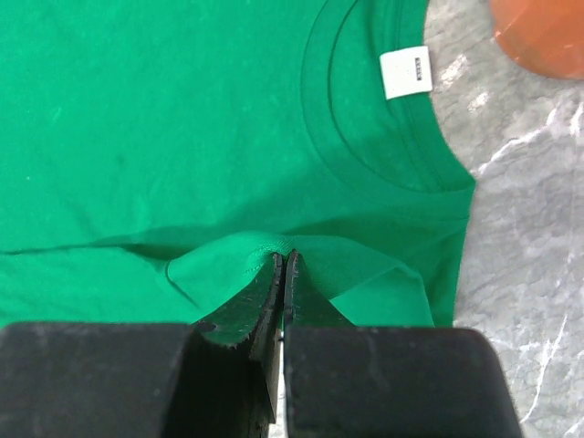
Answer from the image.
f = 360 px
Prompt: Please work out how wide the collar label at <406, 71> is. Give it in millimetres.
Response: About 31 millimetres, judging by the image.

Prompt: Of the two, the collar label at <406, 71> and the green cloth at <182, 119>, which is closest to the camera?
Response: The nearer one is the collar label.

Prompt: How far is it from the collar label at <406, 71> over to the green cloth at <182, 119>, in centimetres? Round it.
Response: About 17 centimetres, straight-line.

